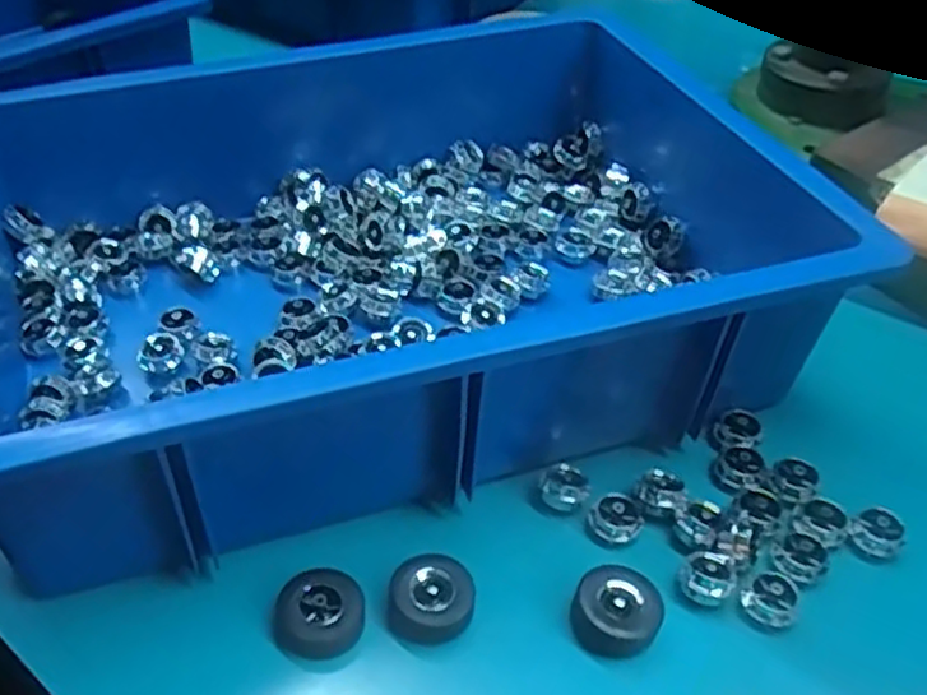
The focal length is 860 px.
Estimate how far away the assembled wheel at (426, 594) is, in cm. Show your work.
Endpoints: (431, 553), (431, 646)
True span ≈ 4.1 cm
Span in the image = 646 − 553 = 93 px
Depth = focal length × true span ÷ span in the image = 860 × 4.1 ÷ 93 = 37.9 cm
